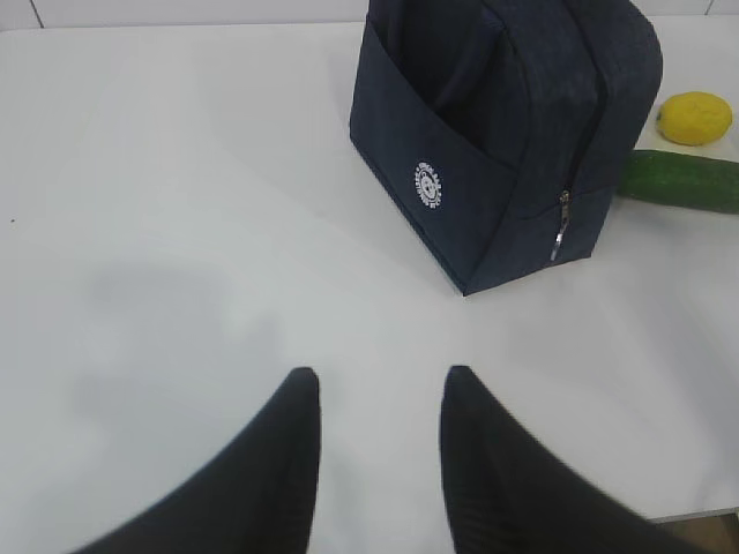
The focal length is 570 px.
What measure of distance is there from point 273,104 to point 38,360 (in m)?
0.31

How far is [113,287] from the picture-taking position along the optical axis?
41.4 centimetres

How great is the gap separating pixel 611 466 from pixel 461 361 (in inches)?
4.32

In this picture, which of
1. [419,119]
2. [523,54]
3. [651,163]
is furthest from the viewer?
[651,163]

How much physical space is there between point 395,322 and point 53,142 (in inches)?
13.74

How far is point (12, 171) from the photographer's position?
19.04 inches

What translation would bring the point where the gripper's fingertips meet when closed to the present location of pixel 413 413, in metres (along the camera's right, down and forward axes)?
(0.026, 0.068, 0.244)

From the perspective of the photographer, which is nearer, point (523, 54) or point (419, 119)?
point (523, 54)

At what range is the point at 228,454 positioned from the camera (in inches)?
3.31

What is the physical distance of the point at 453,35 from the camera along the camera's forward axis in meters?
0.33

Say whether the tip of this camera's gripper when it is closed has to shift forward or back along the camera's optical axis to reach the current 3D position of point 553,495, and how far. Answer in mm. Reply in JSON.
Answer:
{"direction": "back", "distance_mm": 47}

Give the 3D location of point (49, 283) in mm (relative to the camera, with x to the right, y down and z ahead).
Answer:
(-231, 18, 414)

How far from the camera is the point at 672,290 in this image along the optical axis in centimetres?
43.7

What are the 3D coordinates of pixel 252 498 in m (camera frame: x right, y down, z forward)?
(-0.015, 0.030, 0.072)

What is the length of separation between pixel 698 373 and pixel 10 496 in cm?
43.9

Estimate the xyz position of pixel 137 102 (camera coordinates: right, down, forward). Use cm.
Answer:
(-22.1, -15.0, 54.8)

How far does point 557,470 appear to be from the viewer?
0.08 m

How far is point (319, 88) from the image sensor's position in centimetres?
57.6

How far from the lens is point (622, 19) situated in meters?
0.32

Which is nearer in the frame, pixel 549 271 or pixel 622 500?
pixel 622 500

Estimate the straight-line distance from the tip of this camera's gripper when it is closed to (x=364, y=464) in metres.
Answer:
0.24

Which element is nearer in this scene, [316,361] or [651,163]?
[316,361]

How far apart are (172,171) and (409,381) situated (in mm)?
276

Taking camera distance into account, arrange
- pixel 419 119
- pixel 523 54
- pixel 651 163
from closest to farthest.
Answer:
1. pixel 523 54
2. pixel 419 119
3. pixel 651 163

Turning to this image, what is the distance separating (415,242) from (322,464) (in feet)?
0.61

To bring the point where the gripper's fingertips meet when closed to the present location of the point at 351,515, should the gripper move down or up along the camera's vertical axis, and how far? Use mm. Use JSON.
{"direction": "down", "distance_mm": 115}

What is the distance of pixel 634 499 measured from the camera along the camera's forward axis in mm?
342
